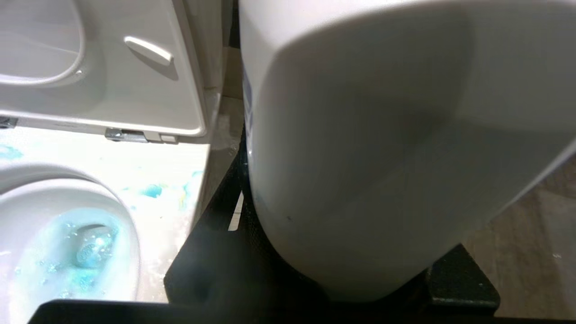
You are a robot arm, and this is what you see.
Which one is more in the foreground, pixel 123,56 or pixel 106,121? Answer: pixel 123,56
